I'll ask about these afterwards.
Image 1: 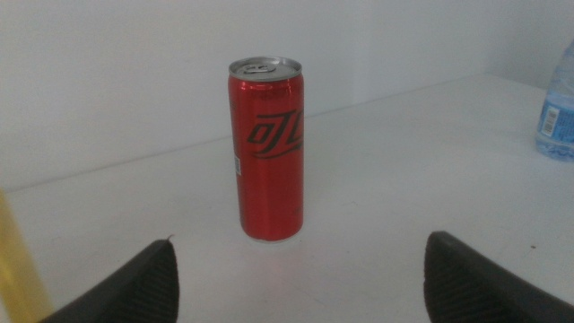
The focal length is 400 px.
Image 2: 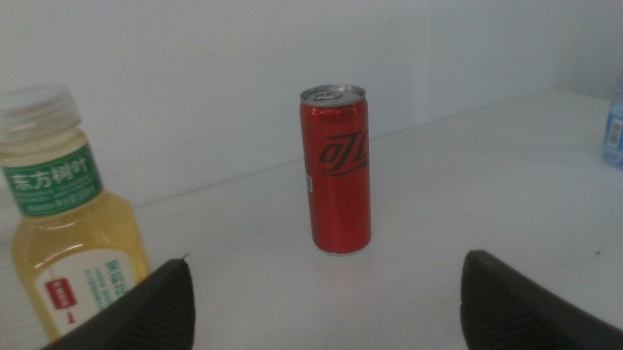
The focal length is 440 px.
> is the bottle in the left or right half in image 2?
Left.
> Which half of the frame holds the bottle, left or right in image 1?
Right.
